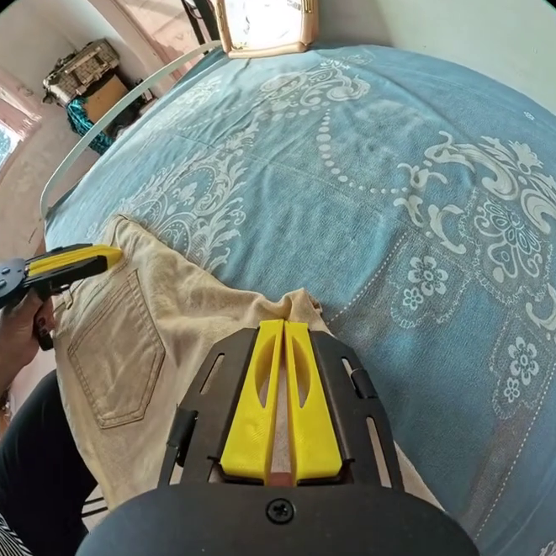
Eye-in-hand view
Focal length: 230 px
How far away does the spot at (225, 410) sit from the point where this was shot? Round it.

About 7 centimetres.

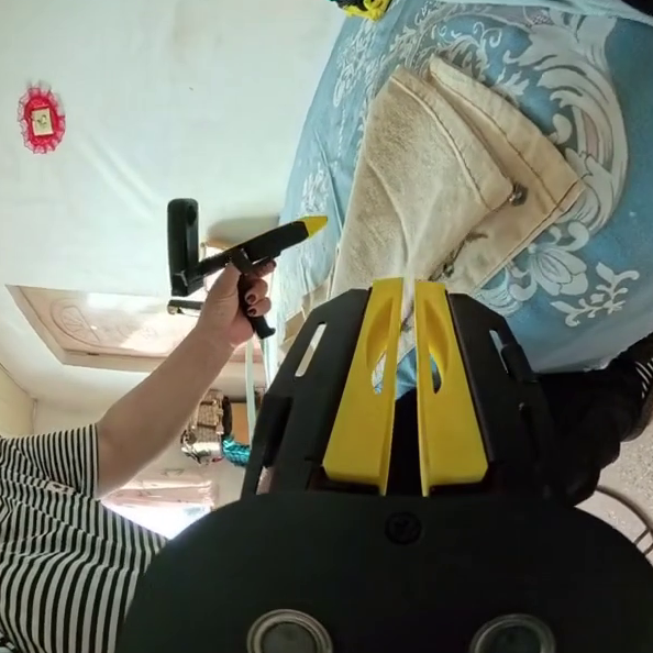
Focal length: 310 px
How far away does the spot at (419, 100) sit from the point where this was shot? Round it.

About 25 centimetres.

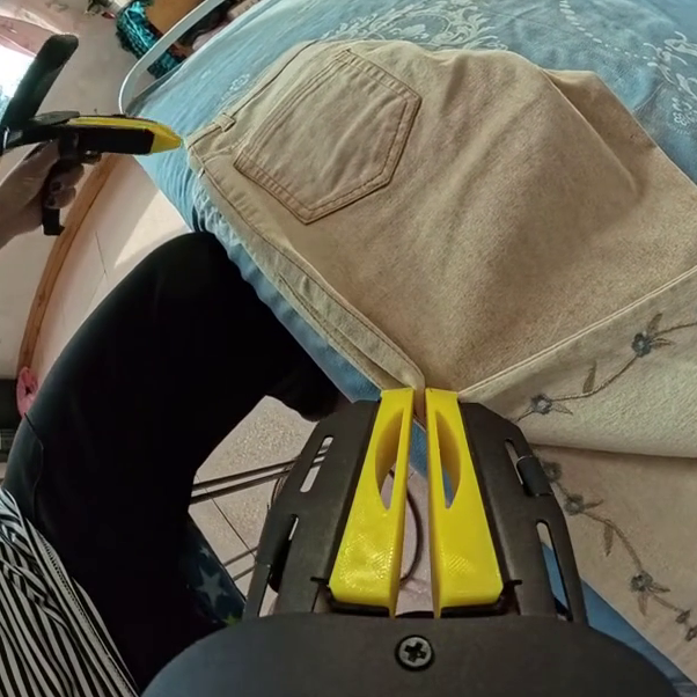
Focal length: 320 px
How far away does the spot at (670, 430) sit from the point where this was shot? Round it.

About 11 centimetres.

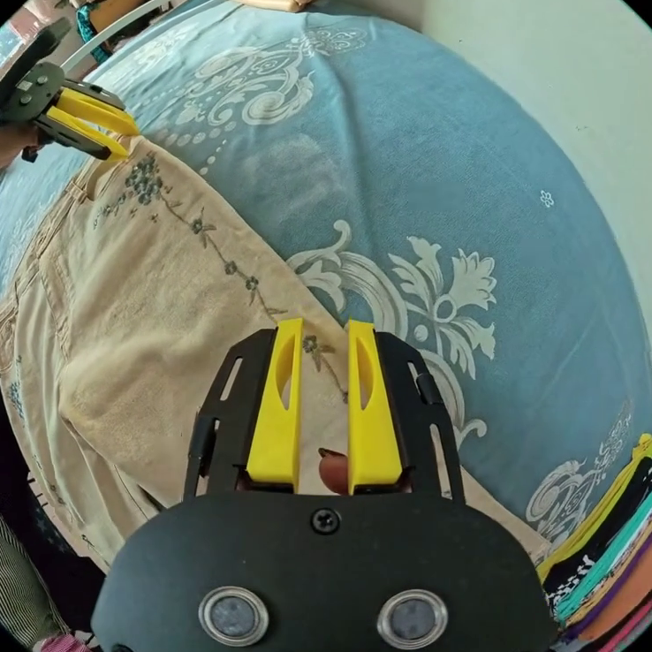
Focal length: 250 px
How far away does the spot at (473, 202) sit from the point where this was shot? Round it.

About 19 centimetres.

